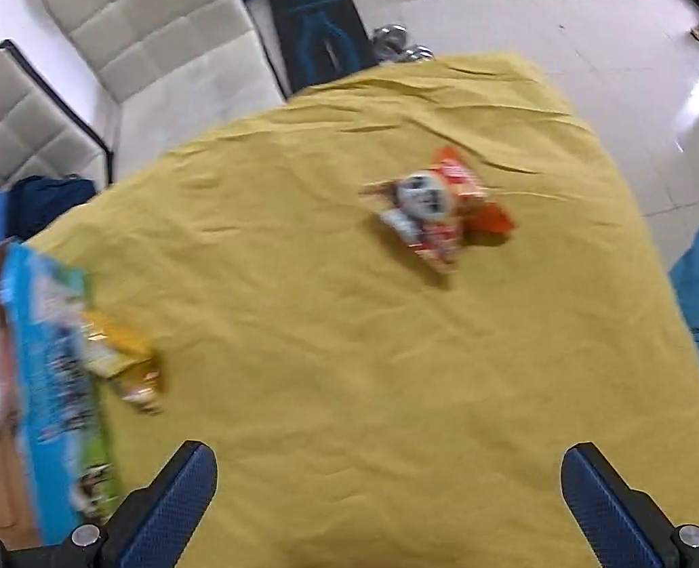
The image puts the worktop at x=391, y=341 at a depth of 29.9 centimetres.
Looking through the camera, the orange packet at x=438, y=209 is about 27.5 centimetres away.
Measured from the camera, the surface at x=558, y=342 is 27.2 centimetres away.
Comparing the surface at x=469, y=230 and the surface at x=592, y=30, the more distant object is the surface at x=592, y=30.
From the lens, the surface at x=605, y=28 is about 128.3 centimetres away.
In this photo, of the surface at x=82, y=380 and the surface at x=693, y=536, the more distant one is the surface at x=82, y=380.
